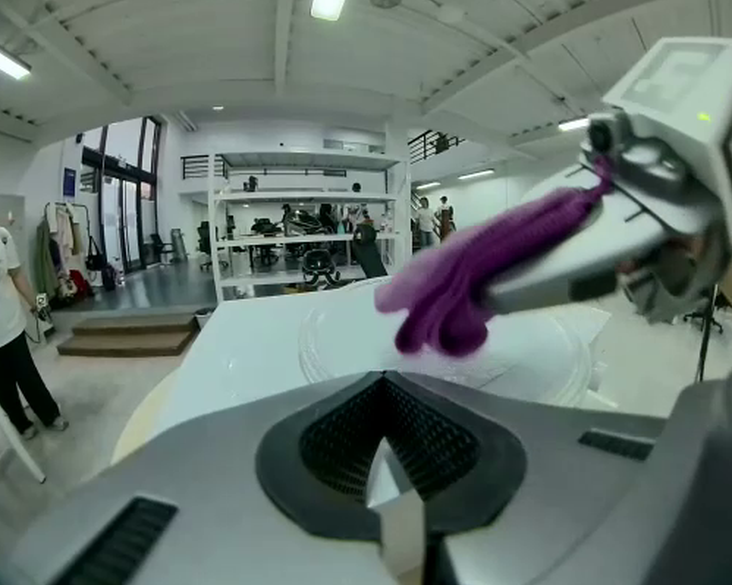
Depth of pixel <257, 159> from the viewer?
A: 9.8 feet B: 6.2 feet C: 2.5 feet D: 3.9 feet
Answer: B
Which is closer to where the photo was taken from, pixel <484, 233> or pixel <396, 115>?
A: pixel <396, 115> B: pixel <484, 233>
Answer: B
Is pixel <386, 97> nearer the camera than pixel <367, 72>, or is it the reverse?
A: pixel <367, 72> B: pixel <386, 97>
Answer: A
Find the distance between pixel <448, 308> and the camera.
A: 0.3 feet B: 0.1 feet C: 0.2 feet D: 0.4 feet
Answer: D
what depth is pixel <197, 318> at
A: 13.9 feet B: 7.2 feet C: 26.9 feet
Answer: B
